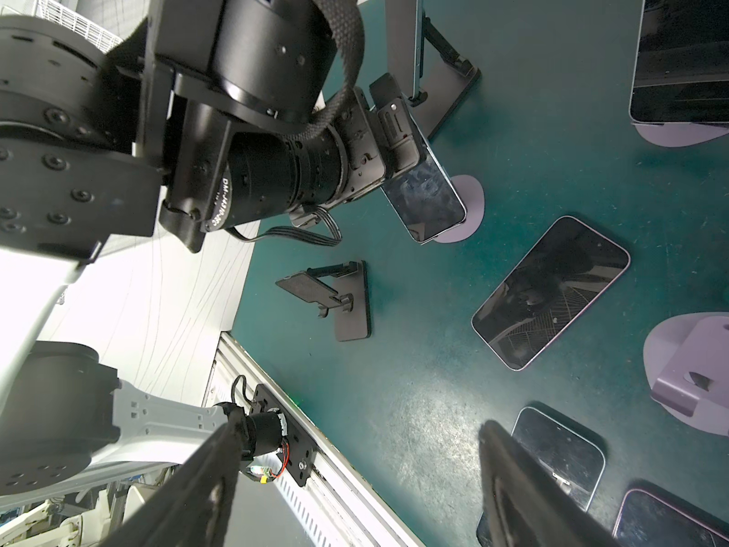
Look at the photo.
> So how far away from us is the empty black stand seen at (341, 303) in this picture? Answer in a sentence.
In this image, the depth of the empty black stand seen at (341, 303) is roughly 0.454 m.
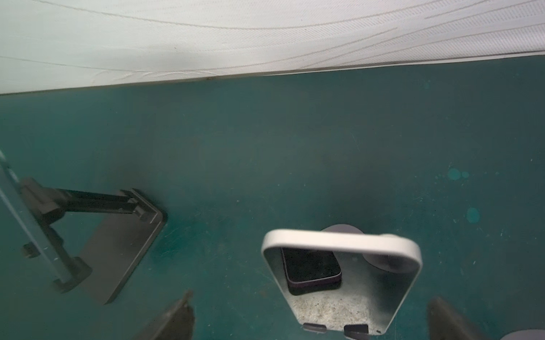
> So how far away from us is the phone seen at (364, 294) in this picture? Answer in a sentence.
In this image, the depth of the phone seen at (364, 294) is roughly 0.127 m.
